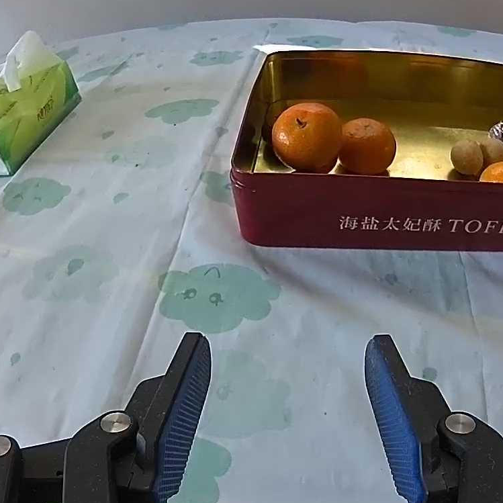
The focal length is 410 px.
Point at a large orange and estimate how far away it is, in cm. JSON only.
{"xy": [307, 133], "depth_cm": 23.0}
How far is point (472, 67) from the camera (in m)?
0.315
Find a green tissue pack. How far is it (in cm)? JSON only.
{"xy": [23, 101], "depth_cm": 32.2}
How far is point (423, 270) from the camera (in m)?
0.222
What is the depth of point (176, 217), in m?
0.263
